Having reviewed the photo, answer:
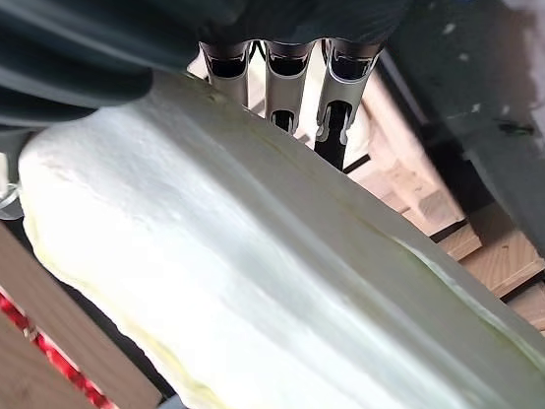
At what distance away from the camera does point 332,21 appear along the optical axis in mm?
75

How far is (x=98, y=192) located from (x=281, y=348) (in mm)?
60

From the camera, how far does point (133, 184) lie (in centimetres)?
7.5

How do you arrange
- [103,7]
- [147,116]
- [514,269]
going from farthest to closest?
[514,269]
[147,116]
[103,7]

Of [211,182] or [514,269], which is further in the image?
[514,269]

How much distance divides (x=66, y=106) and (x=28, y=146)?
0.019 meters

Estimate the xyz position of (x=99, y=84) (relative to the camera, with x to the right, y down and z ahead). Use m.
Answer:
(-0.033, -0.023, 0.059)

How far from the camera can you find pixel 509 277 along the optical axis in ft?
1.285

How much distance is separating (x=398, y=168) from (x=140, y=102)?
38.9 centimetres

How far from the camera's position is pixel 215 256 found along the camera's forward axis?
0.263ft

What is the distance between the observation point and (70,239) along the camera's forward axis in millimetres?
77

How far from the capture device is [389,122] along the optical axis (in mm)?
376

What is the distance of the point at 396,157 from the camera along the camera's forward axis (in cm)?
40.5

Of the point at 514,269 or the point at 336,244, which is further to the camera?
the point at 514,269

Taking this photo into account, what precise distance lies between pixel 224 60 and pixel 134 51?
0.214 ft

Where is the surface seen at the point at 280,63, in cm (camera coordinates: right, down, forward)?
(0.3, -5.8, 13.2)

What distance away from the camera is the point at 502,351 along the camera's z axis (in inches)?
3.29

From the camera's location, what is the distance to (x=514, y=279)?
38.7cm

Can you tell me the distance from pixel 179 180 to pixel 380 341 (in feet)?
0.213

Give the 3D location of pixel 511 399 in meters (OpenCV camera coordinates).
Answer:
(0.060, 0.049, 0.080)

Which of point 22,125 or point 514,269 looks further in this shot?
point 514,269

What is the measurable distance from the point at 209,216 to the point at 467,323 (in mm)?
74

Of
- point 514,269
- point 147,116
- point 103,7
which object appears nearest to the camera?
point 103,7
